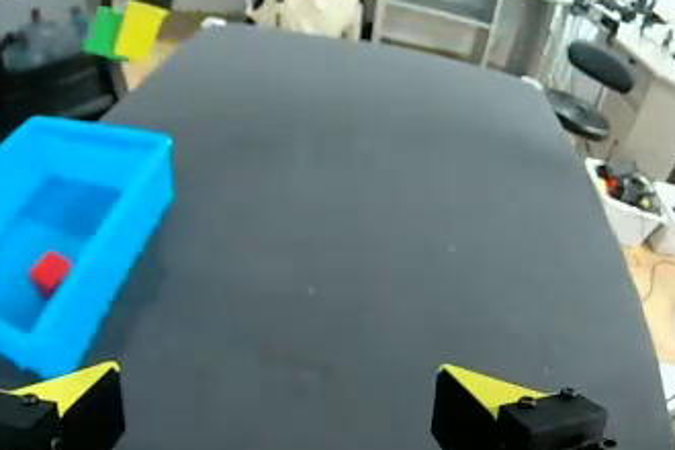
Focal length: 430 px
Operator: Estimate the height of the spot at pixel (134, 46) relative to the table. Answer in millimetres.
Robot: 198
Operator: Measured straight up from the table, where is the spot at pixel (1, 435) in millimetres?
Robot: 211
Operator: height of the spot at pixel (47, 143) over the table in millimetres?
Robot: 46
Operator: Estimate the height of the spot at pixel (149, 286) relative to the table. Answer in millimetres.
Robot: 0
